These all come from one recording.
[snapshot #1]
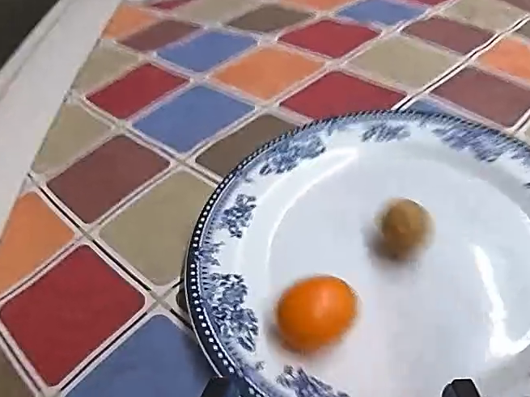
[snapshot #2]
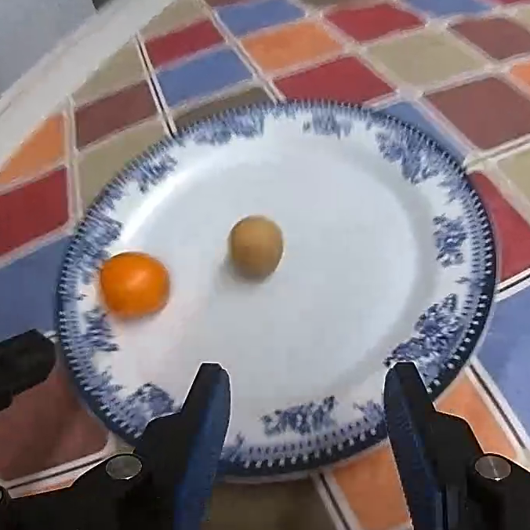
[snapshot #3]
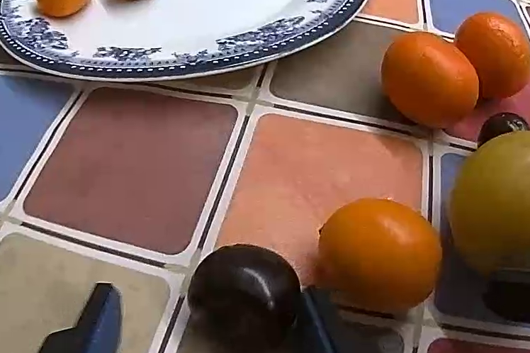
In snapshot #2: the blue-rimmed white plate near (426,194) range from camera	23.6 centimeters
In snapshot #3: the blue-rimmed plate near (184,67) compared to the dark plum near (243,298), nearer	The dark plum
